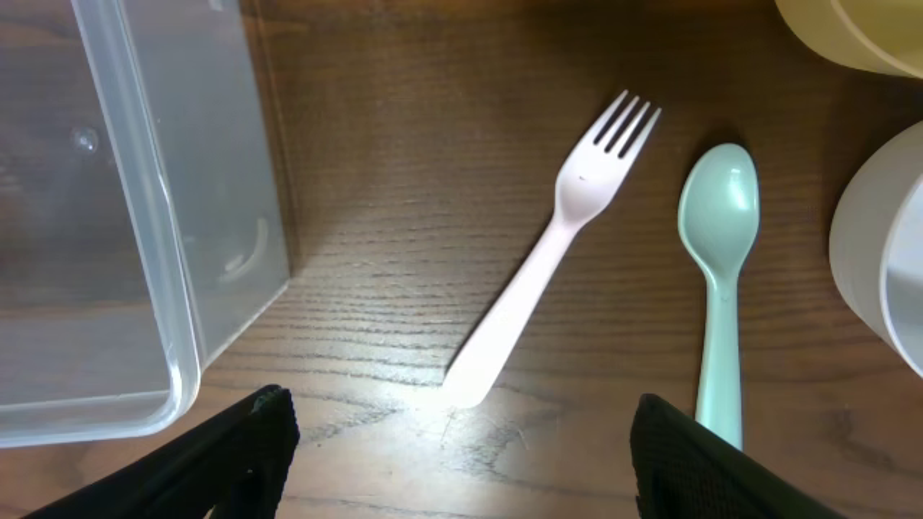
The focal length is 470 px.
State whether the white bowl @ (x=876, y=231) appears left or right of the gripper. Confirmed: right.
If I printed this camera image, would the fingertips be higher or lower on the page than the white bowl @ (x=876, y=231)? The fingertips are lower in the camera image.
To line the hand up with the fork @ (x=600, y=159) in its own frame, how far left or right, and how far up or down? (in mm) Shift 60 mm right and 27 mm up.
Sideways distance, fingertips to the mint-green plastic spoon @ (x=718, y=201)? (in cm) 10.8 cm right, approximately.
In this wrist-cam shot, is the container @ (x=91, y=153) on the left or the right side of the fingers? Left!
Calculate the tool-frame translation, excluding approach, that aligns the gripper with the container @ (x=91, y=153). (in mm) Move 172 mm left and 26 mm up.
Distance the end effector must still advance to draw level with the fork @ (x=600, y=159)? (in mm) 127 mm or so.
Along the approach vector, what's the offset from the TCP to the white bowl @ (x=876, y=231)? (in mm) Estimated 85 mm.
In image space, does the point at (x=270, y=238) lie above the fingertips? Yes.
